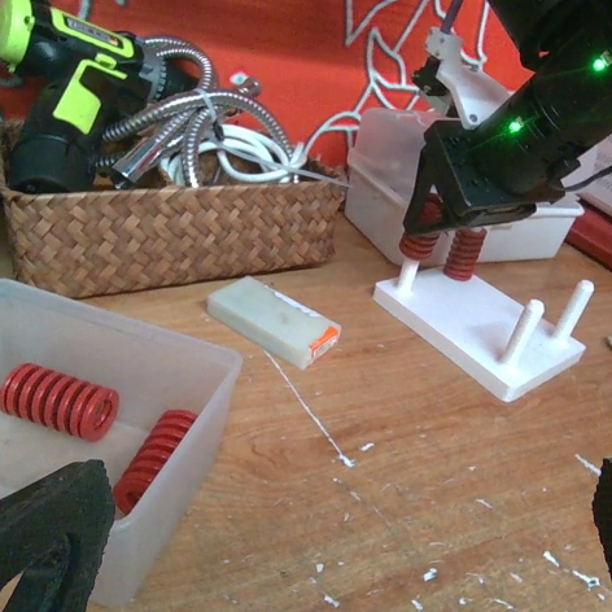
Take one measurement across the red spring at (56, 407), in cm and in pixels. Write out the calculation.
Actual size ≈ 2.8 cm
Opposite edges: (50, 426), (67, 375)
Apparent size = √((67 - 50)² + (426 - 375)²) = 54 px
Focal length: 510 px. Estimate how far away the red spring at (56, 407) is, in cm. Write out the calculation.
Distance from the camera = focal length × actual size / apparent size = 510 × 2.8 / 54 = 26.4 cm
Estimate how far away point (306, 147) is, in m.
0.618
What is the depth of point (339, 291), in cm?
47.2
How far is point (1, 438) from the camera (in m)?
0.266
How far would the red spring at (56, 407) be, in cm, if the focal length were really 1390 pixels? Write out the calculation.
Distance from the camera = focal length × actual size / apparent size = 1390 × 2.8 / 54 = 72.1 cm
